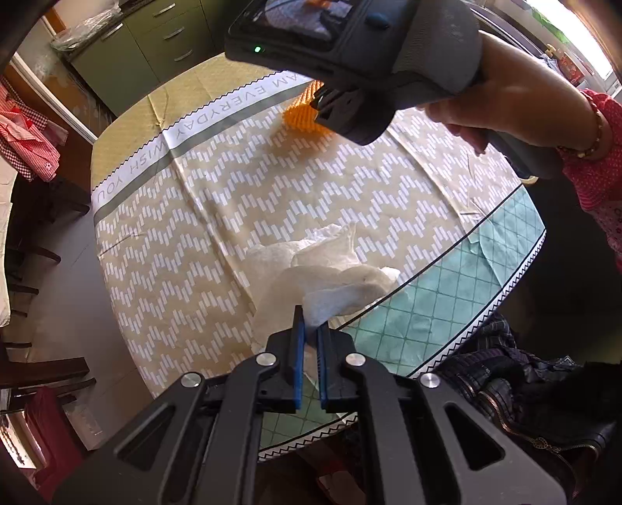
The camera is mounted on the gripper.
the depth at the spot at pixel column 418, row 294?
22.4 cm
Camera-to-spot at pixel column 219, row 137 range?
26.3 cm
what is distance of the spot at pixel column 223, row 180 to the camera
25.0 cm
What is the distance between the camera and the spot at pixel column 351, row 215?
24.0 cm
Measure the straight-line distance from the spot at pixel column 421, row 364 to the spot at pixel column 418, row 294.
7.5 cm
